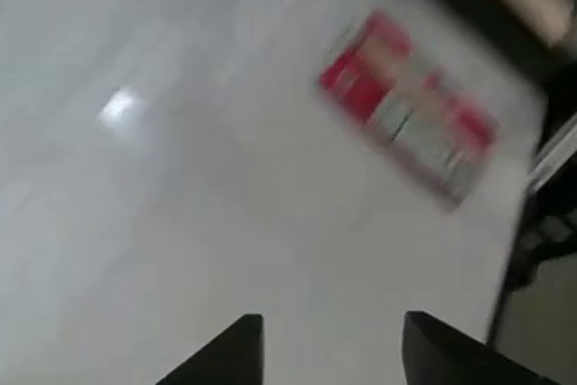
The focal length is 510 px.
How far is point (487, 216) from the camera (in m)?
0.48
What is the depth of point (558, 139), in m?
0.52
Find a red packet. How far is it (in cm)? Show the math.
Pixel: (383, 81)
Edges: (344, 41), (478, 175)
Size in pixels = √((478 − 344)² + (175 − 41)²) = 190 px
True size ≈ 17.3 cm
Distance = focal length × true size / size in pixels = 510 × 17.3 / 190 = 46.4 cm
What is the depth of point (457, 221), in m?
0.46
